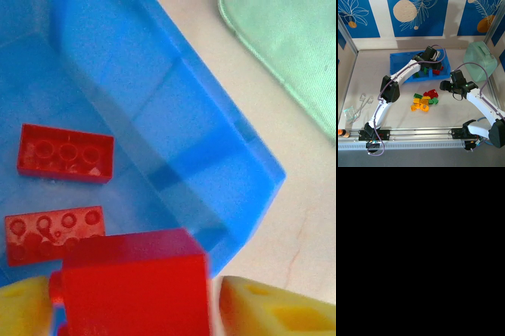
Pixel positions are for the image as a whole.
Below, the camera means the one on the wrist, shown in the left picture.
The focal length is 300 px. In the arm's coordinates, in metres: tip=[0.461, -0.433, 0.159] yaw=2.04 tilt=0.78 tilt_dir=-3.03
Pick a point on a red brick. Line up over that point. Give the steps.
Red brick: at (130, 319)
Where the gripper would land: (135, 291)
Offset right in the image ≈ -0.007 m
Offset up in the image ≈ -0.005 m
Image right, in the arm's axes = (cos(yaw), sin(yaw)) = (cos(2.04), sin(2.04)) = (-0.452, 0.892)
Image up, in the arm's axes = (-sin(yaw), cos(yaw)) = (-0.892, -0.452)
Move = offset right × image right + offset up × image up = -0.007 × (-0.452, 0.892) + (-0.005) × (-0.892, -0.452) = (0.008, -0.004) m
Goal = tip + move = (0.461, -0.433) + (0.008, -0.004) = (0.469, -0.437) m
Distance to move = √(0.008² + (-0.004)²) = 0.009 m
Lined up to begin with (within 0.02 m)? 0.009 < 0.02, so yes
